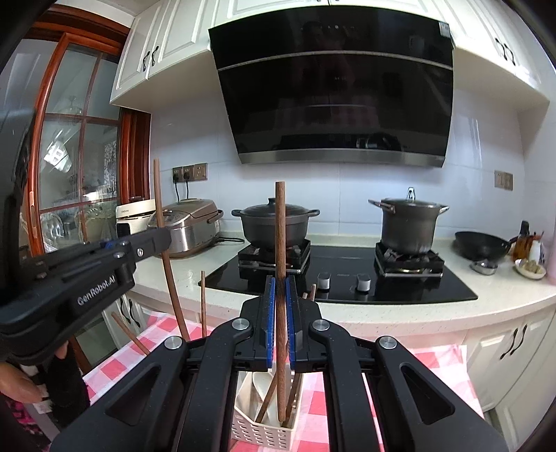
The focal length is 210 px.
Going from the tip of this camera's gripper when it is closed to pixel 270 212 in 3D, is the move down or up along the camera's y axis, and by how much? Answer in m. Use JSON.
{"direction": "up", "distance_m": 0.089}

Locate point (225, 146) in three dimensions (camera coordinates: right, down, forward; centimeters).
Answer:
(-28.1, -43.4, 103.1)

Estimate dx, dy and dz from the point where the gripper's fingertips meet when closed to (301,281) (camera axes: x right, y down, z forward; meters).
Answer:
(0.062, 0.108, 0.465)

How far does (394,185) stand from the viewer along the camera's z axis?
85.9 centimetres

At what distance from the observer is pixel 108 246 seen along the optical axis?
0.375 feet

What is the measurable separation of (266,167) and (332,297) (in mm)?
712

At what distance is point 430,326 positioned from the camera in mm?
349

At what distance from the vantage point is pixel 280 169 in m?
0.984

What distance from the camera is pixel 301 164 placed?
953 mm

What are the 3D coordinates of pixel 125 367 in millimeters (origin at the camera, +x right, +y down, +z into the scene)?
(-353, 317, 321)

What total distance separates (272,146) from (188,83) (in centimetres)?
58.5

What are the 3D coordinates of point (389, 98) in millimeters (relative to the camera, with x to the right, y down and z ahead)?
(397, -474, 596)

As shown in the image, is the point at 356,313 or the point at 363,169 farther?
the point at 363,169

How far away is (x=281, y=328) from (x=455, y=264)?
0.820m

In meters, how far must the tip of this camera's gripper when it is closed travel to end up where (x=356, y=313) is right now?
0.370

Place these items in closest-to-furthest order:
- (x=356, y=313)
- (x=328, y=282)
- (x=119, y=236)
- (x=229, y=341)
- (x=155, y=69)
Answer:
(x=229, y=341)
(x=356, y=313)
(x=328, y=282)
(x=155, y=69)
(x=119, y=236)

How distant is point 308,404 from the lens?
0.947ft

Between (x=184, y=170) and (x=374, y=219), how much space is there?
3.426 feet

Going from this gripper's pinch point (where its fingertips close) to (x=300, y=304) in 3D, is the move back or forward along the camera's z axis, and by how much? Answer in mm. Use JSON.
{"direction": "back", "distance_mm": 34}

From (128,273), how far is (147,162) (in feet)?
4.670

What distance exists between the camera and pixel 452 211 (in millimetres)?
792

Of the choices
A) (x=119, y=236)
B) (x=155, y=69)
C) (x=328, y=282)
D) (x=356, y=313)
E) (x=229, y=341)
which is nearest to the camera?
(x=229, y=341)

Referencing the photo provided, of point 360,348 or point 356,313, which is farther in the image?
point 356,313

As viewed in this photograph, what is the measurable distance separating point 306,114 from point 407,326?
0.754 metres

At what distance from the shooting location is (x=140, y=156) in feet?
3.730

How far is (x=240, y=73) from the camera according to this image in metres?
0.646

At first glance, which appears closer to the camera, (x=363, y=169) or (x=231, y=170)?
(x=363, y=169)
